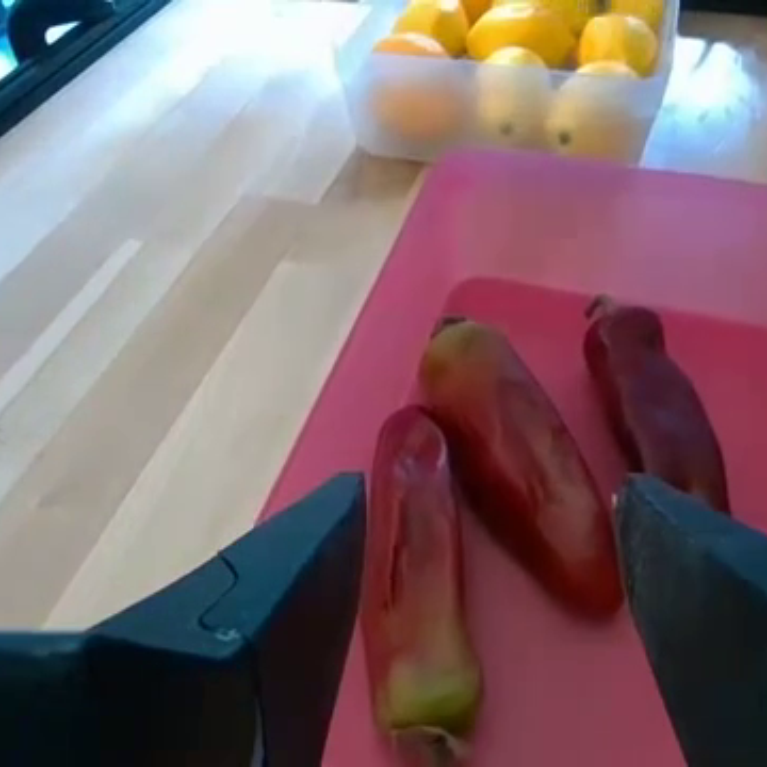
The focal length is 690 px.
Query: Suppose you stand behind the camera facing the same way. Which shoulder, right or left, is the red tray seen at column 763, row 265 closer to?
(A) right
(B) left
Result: (A) right
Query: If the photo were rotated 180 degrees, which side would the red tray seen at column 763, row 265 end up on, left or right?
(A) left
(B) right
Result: (A) left
